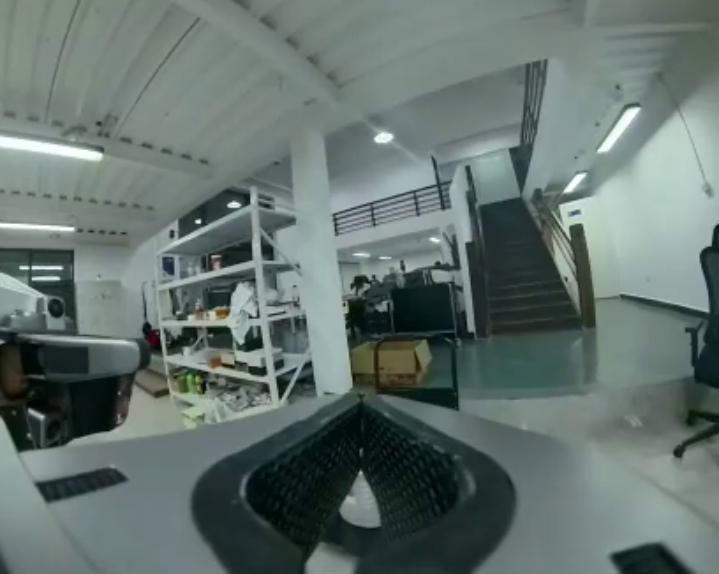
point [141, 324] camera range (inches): 193.3
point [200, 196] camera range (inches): 124.3
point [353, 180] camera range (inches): 338.4
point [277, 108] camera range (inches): 82.9
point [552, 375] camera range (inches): 69.6
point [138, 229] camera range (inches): 172.4
